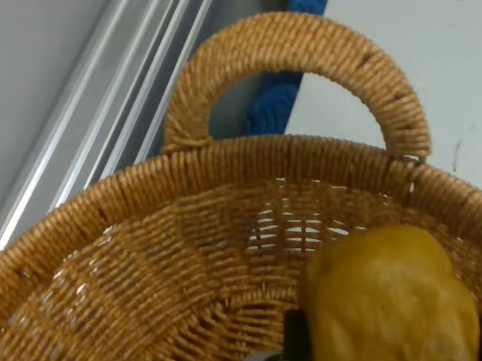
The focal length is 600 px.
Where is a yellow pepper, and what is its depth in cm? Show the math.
Location: (396, 332)
Endpoints: (310, 332), (479, 327)
Size in the image = √((479 - 310)² + (332 - 327)²) = 169 px
Real size ≈ 4.2 cm
Depth = focal length · real size / size in the image = 600 · 4.2 / 169 = 14.9 cm
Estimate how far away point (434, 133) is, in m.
0.353
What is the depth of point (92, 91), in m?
0.464
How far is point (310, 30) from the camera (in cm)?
21.6
